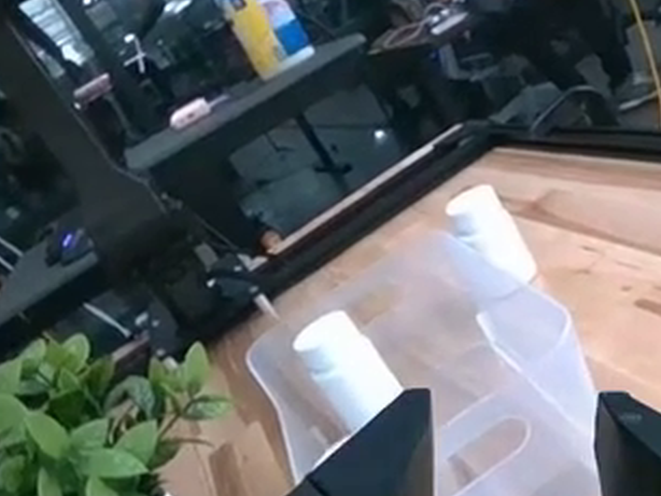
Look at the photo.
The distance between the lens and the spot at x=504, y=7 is 2.353 m.
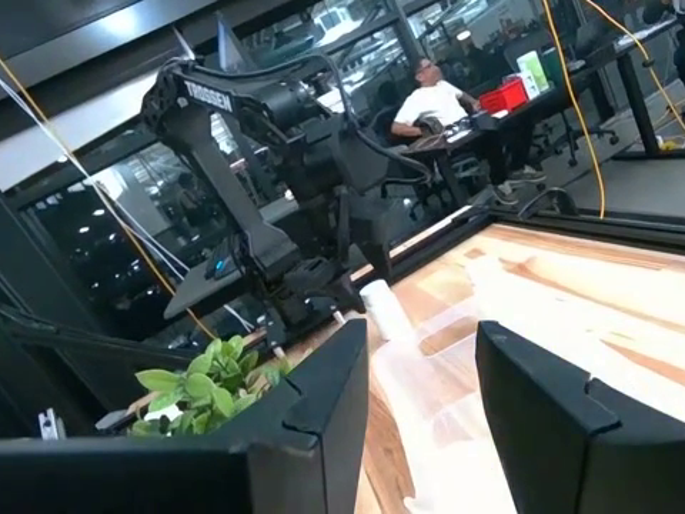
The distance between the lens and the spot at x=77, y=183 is 3.596 m.
